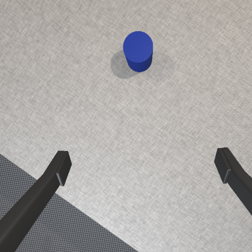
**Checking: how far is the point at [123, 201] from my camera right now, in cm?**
Roughly 42 cm.

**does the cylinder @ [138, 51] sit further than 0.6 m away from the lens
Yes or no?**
No

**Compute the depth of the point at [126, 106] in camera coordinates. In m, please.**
Somewhere near 0.41 m.

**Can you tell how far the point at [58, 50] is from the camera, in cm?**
42 cm or so.

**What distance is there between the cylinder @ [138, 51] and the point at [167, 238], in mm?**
~356 mm

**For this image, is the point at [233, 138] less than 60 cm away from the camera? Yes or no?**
Yes

